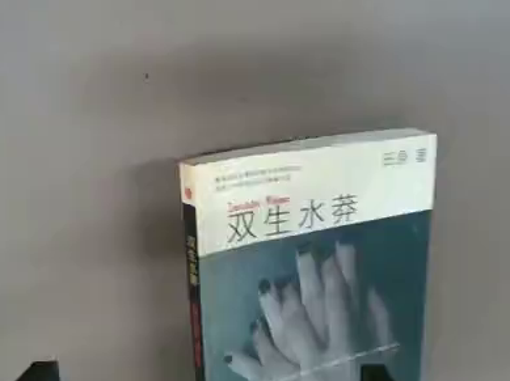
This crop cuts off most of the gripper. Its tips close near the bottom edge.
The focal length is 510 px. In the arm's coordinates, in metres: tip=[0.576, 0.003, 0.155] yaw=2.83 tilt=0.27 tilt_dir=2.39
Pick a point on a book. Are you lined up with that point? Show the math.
Book: pixel (310, 318)
Going straight down, the gripper lands at: (164, 228)
Error right in the picture ≈ 0.086 m
Error up in the picture ≈ -0.058 m
Picture right, in the arm's axes = (cos(yaw), sin(yaw)) = (cos(2.83), sin(2.83)) = (-0.952, 0.307)
Picture up, in the arm's axes = (-sin(yaw), cos(yaw)) = (-0.307, -0.952)
Move = error right · picture right + error up · picture up = 0.086 · (-0.952, 0.307) + (-0.058) · (-0.307, -0.952) = (-0.064, 0.082) m
Target = tip + move = (0.576, 0.003) + (-0.064, 0.082) = (0.512, 0.085) m
Distance to move = √((-0.064)² + 0.082²) = 0.104 m
Lined up (within 0.02 m)? 0.104 ≥ 0.02, so no
